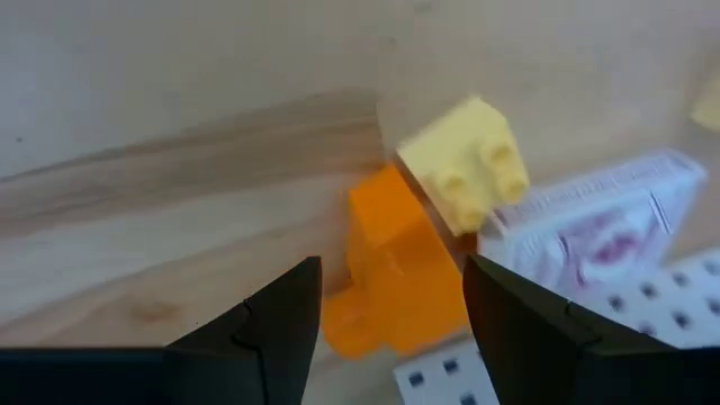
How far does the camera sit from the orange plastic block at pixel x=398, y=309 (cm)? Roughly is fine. Approx. 12 cm.
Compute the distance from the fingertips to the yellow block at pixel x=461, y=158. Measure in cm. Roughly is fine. Approx. 4 cm.
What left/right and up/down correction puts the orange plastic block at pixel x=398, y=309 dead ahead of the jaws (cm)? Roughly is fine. Right by 0 cm, down by 2 cm.
